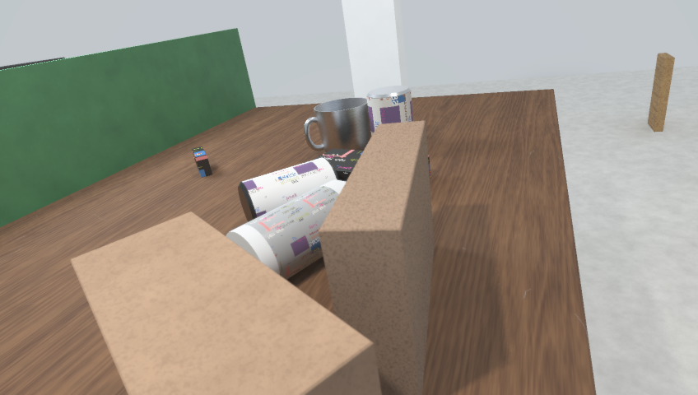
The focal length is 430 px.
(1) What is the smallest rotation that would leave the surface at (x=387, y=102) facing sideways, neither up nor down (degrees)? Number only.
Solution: 0
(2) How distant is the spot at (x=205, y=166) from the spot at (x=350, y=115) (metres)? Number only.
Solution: 0.28
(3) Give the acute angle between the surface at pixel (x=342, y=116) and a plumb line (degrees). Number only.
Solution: 0
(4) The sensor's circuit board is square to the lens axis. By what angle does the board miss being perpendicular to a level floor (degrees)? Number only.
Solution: 24
